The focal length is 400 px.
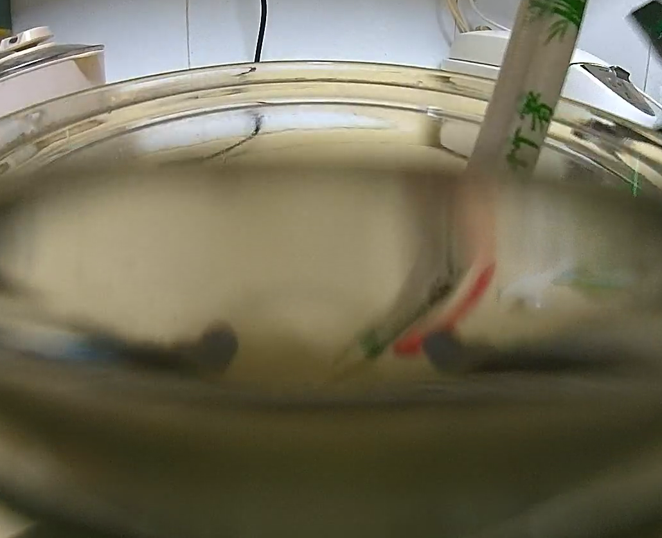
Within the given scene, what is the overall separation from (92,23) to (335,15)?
0.33 meters

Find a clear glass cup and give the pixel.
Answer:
(321,327)

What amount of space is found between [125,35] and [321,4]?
27.2 cm

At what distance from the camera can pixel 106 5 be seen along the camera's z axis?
0.35 meters

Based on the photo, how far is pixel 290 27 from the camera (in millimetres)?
481

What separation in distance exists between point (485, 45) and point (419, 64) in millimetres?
152

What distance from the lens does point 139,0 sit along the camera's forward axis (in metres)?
0.37

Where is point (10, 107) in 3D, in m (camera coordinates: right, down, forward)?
(-0.271, -0.150, 0.234)

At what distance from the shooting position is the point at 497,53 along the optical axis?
1.470ft

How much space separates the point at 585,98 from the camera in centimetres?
36.9

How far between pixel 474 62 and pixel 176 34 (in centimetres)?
40.8

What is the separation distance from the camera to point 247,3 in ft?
1.43

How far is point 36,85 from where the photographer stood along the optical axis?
0.796 ft

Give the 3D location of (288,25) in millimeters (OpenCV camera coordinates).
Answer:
(-57, -344, 477)

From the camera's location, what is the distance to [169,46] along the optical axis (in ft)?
1.39
